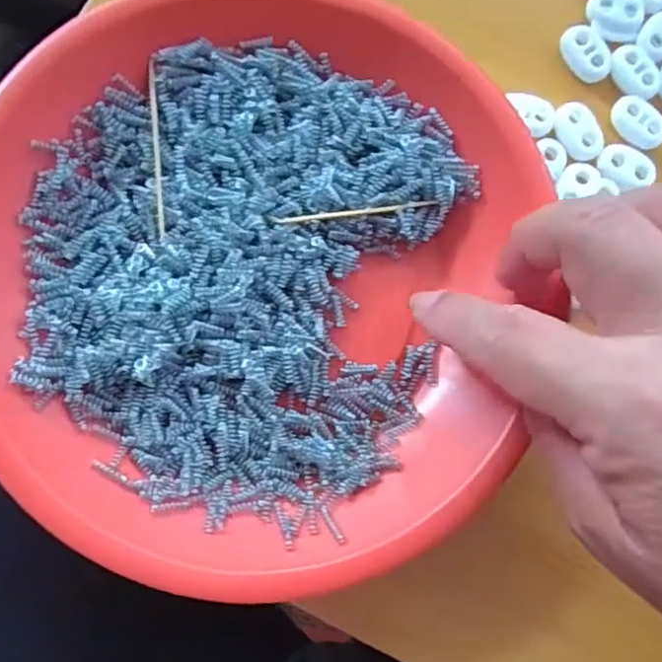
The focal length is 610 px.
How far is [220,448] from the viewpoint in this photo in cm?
20.2

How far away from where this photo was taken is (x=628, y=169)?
0.233 meters

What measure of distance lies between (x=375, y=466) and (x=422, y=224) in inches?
3.34

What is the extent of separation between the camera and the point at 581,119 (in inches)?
9.19

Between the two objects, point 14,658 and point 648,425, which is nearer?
point 648,425

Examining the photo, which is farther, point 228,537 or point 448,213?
point 448,213

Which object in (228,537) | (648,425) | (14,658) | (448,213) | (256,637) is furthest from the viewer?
(256,637)

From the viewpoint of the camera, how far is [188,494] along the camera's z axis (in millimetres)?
194

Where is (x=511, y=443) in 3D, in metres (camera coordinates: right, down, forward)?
(0.056, 0.035, 0.195)

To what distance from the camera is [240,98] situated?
8.16 inches

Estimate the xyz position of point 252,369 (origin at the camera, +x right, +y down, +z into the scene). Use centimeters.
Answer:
(-2.6, 1.3, 20.1)

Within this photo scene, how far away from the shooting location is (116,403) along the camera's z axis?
0.197 metres

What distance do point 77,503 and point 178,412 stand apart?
4.0 centimetres

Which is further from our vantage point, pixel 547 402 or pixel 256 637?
pixel 256 637

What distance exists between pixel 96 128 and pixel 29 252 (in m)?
0.047

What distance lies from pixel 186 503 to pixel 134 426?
0.030m

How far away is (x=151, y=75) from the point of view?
0.663ft

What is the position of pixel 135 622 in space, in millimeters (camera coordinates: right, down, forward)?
(-89, 133, 278)

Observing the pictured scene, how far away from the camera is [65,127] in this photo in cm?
19.8

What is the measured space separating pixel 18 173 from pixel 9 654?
19.3cm

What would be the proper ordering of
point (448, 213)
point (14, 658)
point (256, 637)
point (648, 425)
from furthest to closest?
point (256, 637), point (14, 658), point (448, 213), point (648, 425)

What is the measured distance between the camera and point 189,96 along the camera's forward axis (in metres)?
0.206

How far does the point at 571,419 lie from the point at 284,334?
9.5 centimetres
